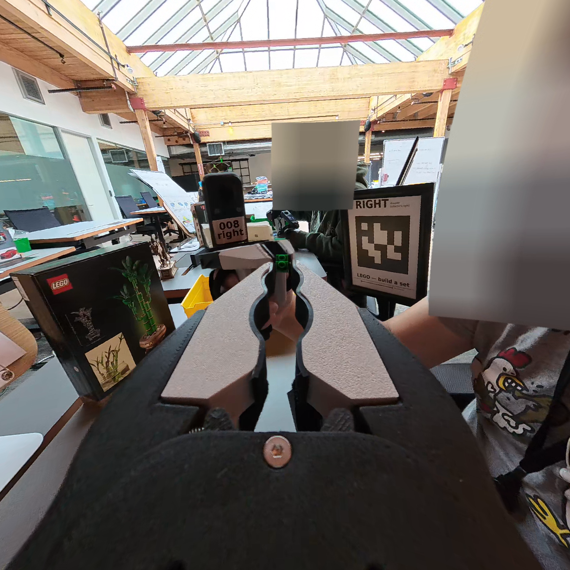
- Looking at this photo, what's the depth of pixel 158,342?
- ~520 mm.
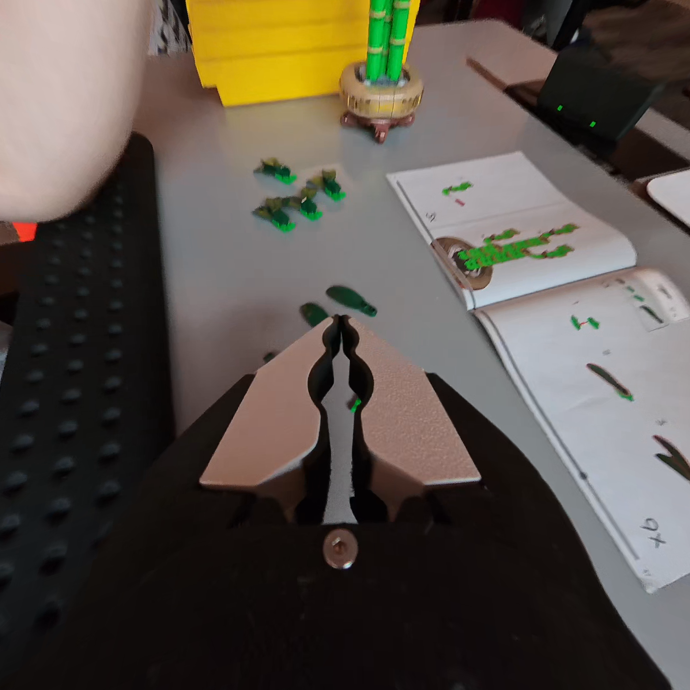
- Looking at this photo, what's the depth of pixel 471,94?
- ~439 mm.
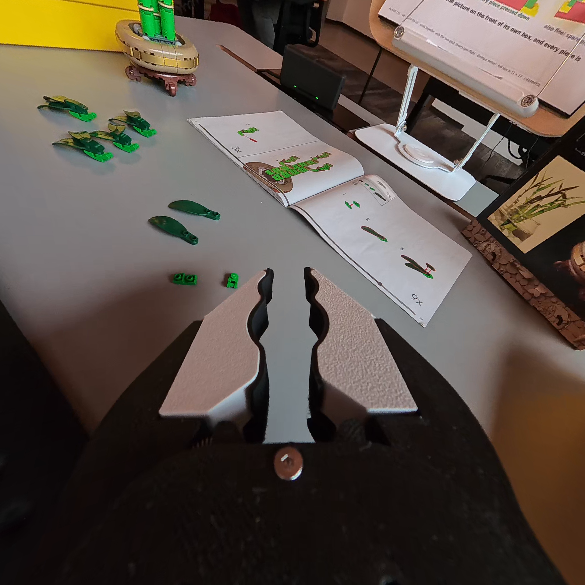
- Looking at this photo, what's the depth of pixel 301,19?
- ~2095 mm.
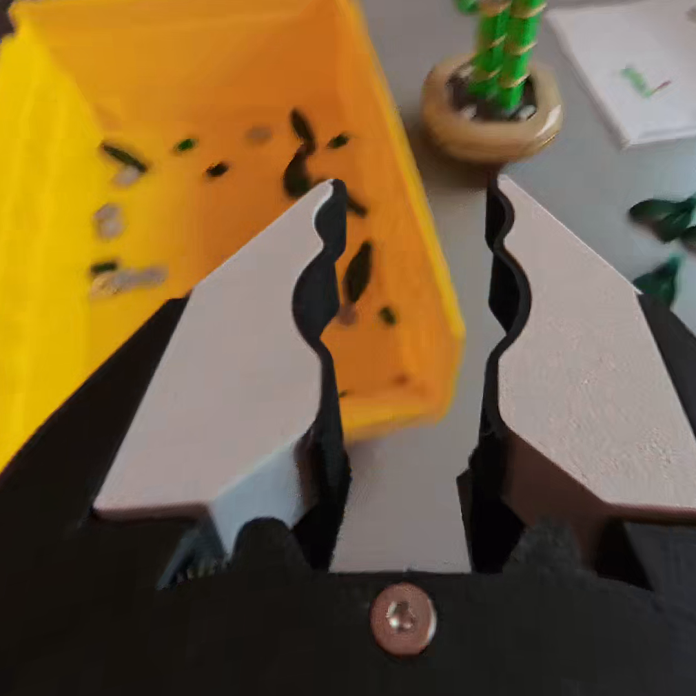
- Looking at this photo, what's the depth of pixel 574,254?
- ~97 mm.
